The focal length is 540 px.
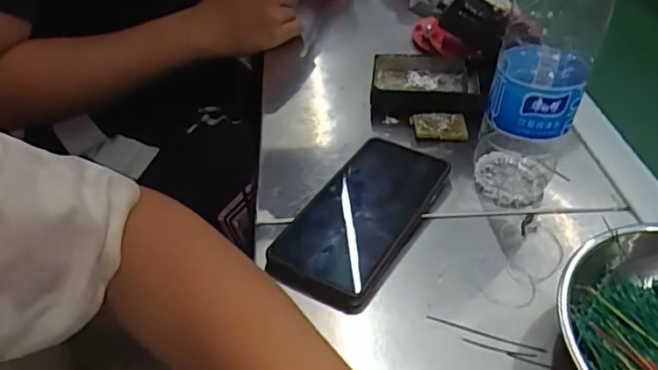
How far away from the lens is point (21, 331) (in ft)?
0.959

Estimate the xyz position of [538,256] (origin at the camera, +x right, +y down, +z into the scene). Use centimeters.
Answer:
(15.3, 5.2, 39.4)

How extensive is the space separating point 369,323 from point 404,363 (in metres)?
0.034

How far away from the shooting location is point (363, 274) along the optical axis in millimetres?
366

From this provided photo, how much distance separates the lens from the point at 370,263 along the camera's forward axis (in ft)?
1.217

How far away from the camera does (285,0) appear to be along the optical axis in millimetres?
683

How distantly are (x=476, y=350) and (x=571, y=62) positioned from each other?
7.82 inches

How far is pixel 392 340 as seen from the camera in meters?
0.338

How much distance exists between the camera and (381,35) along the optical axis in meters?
0.809

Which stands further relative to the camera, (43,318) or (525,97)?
(525,97)

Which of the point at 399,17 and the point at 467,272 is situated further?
the point at 399,17

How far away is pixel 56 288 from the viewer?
29.5 centimetres

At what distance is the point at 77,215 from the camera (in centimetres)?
27.9

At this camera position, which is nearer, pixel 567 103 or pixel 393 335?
pixel 393 335

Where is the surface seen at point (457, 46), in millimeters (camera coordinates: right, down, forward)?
(142, -153, 597)

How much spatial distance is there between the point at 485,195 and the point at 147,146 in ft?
1.576

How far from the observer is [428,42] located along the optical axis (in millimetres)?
638

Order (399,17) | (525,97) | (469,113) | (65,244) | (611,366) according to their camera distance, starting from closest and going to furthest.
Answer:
(65,244)
(611,366)
(525,97)
(469,113)
(399,17)

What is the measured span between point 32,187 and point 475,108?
38.2cm

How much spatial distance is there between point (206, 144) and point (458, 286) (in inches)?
18.67

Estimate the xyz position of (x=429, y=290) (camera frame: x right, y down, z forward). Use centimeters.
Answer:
(6.8, 7.1, 36.3)

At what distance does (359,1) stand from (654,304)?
1.891 feet

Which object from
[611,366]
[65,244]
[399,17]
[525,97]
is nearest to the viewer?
[65,244]
